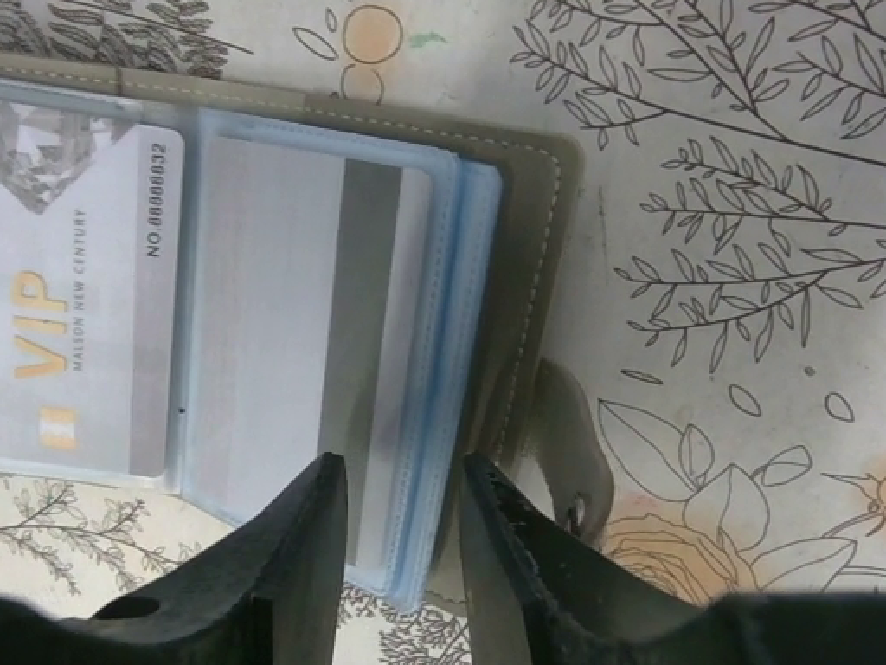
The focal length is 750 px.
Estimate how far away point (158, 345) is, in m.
0.171
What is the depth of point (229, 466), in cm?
17.5
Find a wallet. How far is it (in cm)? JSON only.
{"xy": [314, 165], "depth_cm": 14.5}
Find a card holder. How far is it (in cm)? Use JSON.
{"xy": [518, 168], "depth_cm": 14.1}
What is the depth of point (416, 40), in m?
0.143
